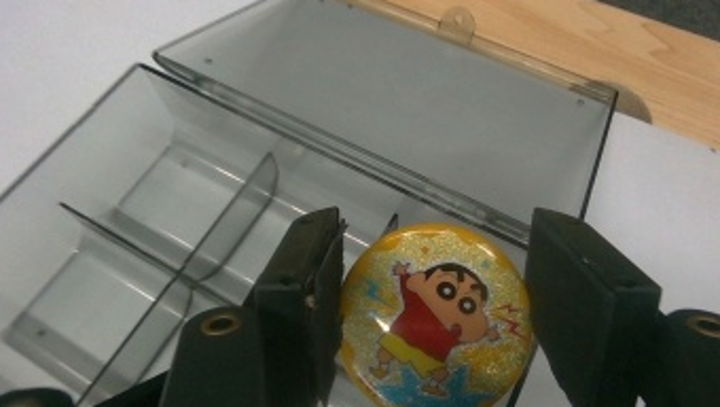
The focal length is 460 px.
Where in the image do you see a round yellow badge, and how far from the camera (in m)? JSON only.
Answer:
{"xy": [407, 276], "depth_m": 0.086}

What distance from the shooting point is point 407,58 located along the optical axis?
0.248 m

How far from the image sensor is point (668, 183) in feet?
0.673

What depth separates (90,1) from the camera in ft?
0.921

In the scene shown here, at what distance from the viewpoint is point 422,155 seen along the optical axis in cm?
22.0

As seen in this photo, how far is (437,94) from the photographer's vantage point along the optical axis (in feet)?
0.775

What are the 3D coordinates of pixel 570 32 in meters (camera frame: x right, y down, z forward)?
(0.130, -0.105, 0.278)

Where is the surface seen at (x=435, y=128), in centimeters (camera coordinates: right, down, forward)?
(3.7, -3.7, 22.7)

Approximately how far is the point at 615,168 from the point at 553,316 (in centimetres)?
15.9

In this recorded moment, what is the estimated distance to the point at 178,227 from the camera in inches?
8.11

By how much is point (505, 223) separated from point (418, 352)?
8.4 cm

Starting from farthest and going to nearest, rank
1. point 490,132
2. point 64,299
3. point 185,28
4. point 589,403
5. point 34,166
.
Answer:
point 185,28 > point 490,132 > point 64,299 > point 34,166 > point 589,403

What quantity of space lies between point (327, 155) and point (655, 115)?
0.644 ft

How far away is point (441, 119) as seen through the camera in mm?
229

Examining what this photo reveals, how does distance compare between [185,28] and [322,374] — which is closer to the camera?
[322,374]

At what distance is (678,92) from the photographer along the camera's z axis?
0.835ft

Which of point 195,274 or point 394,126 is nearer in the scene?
point 195,274

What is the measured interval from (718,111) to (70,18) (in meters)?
0.370
